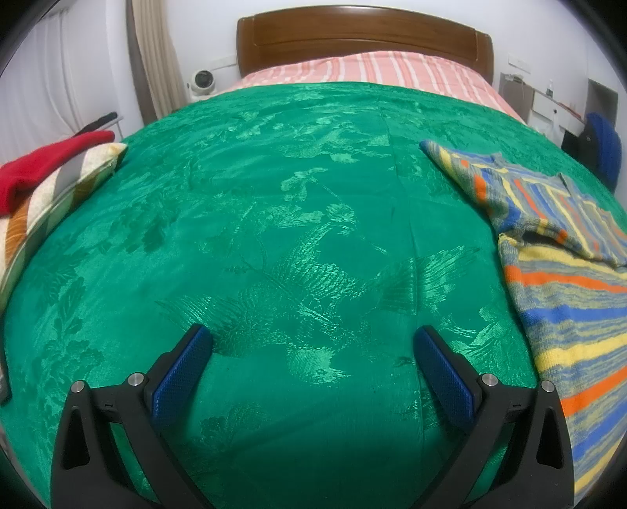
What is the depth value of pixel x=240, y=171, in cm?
19.8 centimeters
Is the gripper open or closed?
It is open.
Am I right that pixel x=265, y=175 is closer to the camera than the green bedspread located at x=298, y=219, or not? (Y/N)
N
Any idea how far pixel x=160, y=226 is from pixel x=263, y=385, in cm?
13.6 centimeters
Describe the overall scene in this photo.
The photo shows a bedroom from the foot of a bed, which is covered by a shiny green patterned cloth with pink-and-white striped fabric near the brown headboard. A multicoloured striped cloth lies on the right, and a striped cushion with something red on it is on the left. Two dark gripper fingers with blue pads reach in from the bottom, and there are curtains on the left and furniture in the back right.
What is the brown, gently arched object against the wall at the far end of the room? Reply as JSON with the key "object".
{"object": "headboard"}
